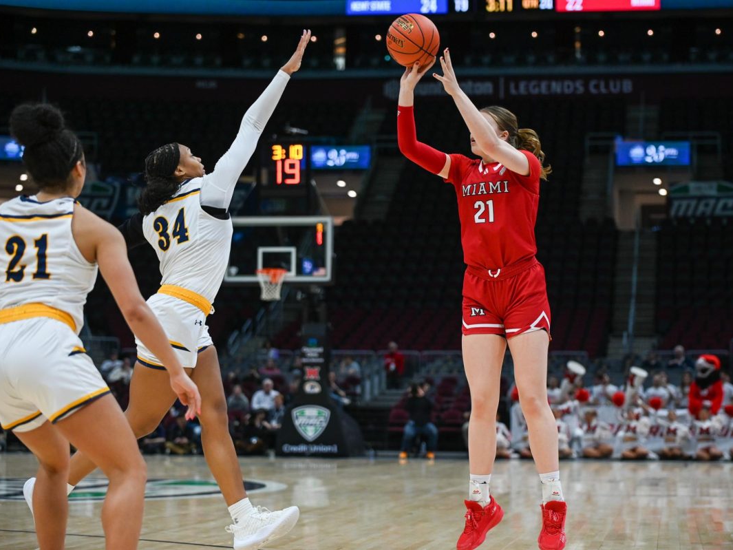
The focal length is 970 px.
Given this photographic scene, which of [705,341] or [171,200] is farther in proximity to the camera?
[705,341]

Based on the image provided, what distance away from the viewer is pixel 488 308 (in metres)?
4.80

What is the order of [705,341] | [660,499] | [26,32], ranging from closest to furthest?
[660,499] < [705,341] < [26,32]

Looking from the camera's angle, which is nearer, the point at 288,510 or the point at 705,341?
the point at 288,510

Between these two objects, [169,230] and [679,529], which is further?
[679,529]

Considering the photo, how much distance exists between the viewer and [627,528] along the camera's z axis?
6.23m

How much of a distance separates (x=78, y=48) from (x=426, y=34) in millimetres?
26577

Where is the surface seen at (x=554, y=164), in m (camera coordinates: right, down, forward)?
(5.00, -2.93, 25.69)

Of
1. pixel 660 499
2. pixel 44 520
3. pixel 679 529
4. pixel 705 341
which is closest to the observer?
pixel 44 520

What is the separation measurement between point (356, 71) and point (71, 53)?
835cm

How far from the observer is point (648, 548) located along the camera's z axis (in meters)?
5.34

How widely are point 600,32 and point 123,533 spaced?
2921 cm

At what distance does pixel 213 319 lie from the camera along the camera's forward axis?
22.2 metres

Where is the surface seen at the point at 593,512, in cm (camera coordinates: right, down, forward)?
(169, 177, 719)

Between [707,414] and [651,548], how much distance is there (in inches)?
394

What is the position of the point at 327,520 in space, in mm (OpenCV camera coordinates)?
(-268, 1675, 6627)

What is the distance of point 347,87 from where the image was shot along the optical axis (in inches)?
1177

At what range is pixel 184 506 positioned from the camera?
24.2 ft

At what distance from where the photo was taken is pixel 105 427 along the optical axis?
3225 millimetres

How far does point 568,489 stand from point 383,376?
30.1 ft

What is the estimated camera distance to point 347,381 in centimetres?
1785

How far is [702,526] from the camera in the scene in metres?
6.35

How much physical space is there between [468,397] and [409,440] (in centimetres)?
151
